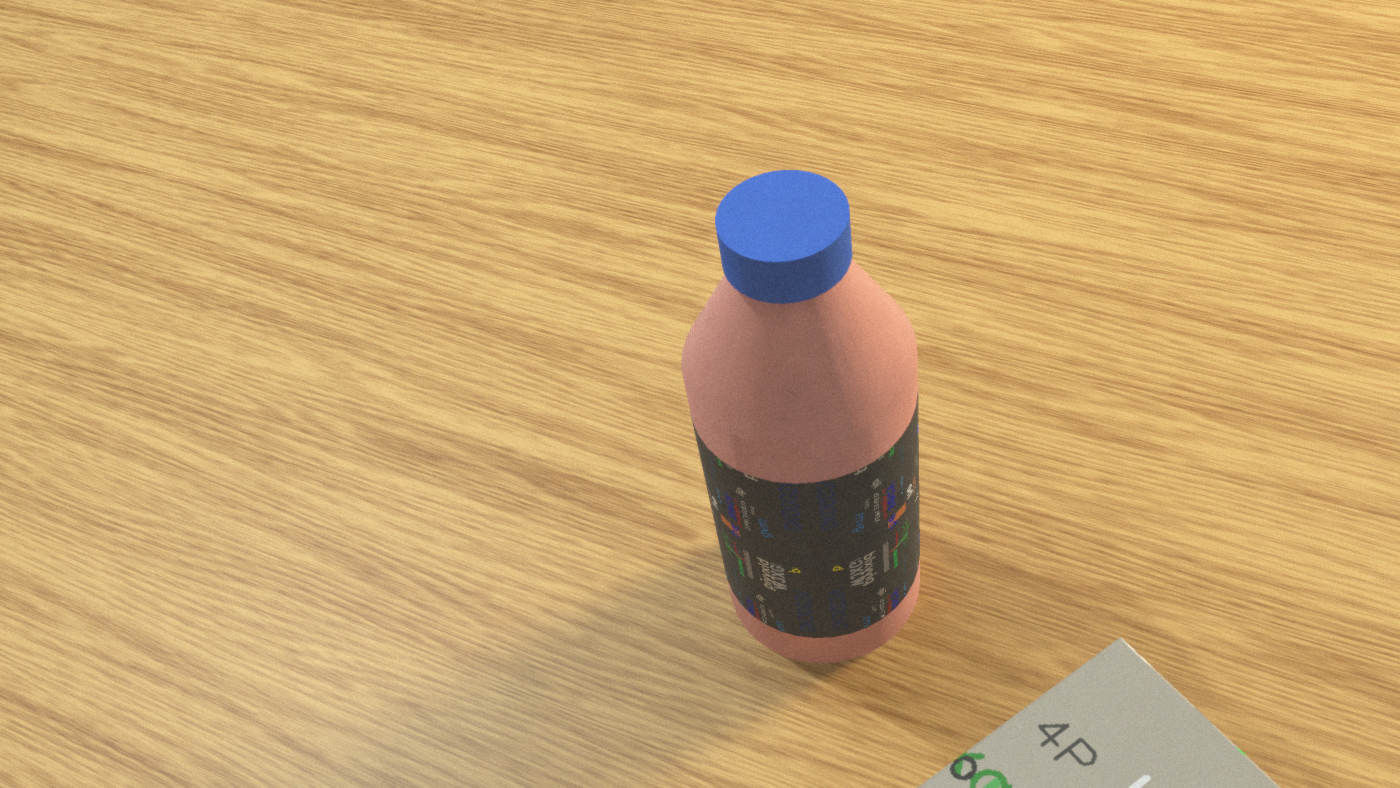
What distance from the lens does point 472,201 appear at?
1.788 ft

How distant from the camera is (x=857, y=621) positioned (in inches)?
14.62

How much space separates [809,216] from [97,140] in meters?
0.449

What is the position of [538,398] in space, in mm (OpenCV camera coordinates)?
(-58, 2, 469)

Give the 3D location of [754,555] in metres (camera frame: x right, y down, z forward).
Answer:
(0.015, 0.043, 0.352)

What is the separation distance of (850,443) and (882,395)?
0.014m

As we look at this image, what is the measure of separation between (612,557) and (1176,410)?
0.623ft

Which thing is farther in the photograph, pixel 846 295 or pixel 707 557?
pixel 707 557

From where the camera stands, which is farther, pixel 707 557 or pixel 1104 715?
pixel 707 557

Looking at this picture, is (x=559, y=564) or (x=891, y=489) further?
(x=559, y=564)

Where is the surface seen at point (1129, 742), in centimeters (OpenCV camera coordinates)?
(9.0, 7.3, 27.6)

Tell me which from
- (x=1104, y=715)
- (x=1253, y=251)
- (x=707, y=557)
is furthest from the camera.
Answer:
(x=1253, y=251)

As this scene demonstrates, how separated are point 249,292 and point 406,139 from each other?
0.102m

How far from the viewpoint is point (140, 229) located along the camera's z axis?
0.563 meters

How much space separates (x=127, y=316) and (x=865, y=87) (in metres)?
0.318

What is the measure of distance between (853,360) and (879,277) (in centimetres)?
18.8

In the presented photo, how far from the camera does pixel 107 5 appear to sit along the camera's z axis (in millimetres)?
688

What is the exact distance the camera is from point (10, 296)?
0.545 metres

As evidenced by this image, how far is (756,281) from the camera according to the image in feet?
0.946

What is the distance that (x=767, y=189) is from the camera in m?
0.297

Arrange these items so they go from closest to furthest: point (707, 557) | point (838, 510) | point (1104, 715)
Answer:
point (1104, 715), point (838, 510), point (707, 557)

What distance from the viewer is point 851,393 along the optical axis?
305mm

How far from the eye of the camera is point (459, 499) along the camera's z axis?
1.459 feet
